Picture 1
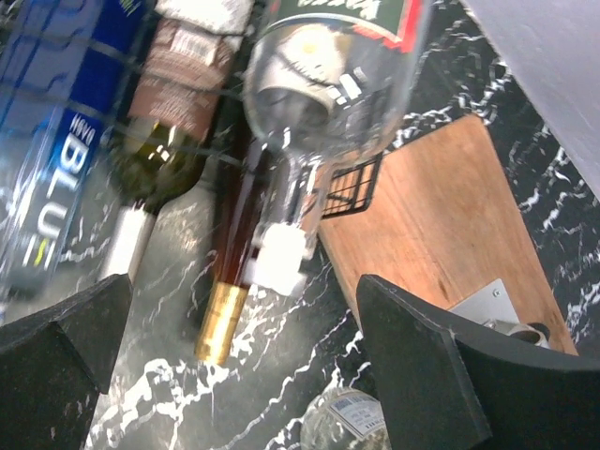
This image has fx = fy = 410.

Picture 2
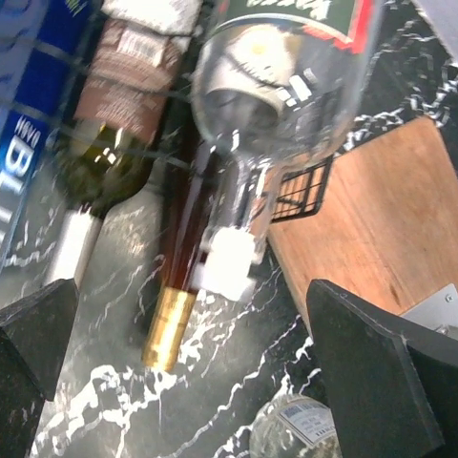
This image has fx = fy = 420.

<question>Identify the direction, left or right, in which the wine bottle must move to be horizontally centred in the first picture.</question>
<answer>Right.</answer>
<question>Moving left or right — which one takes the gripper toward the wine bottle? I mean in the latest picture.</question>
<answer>Left.</answer>
